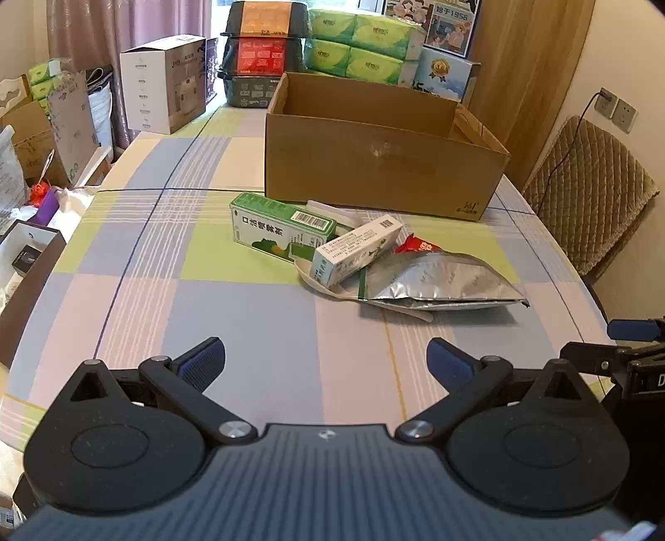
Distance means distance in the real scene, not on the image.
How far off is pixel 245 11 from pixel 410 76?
15.51 inches

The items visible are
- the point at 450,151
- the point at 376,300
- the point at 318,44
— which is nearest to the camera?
the point at 376,300

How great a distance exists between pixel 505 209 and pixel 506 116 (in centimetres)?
56.3

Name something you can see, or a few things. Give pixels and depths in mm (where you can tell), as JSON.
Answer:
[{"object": "red packet", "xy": [418, 246]}, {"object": "white carton", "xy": [355, 250], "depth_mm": 308}, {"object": "open cardboard box", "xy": [378, 167], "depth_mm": 382}, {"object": "silver foil pouch", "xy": [437, 283], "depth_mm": 295}, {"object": "white appliance box", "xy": [164, 83], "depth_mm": 443}, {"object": "tabletop", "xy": [233, 316], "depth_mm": 291}]

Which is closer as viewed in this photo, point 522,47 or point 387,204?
point 387,204

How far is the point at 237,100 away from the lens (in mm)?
623

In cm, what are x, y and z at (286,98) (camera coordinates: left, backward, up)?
(7.0, -47.5, 28.5)

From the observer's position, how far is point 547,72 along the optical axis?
68.2cm

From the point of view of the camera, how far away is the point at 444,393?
0.261 m

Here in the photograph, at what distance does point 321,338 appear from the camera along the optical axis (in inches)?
11.37

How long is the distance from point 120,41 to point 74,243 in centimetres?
142.9

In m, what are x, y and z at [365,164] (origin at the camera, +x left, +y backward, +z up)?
(-0.049, -0.379, 0.128)

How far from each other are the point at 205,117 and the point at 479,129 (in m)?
0.552

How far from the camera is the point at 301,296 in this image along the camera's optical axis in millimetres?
319

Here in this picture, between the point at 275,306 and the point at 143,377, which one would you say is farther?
the point at 275,306

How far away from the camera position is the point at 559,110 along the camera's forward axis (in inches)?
31.18

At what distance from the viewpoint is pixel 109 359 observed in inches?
9.16

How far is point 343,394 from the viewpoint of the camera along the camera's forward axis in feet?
0.828
